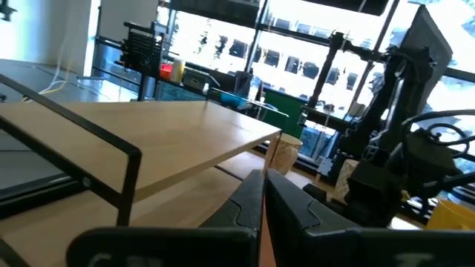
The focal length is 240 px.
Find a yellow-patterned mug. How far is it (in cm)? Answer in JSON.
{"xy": [286, 145], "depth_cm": 61.2}
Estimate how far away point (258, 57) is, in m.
3.077
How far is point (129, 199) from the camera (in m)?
0.162
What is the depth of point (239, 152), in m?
0.329
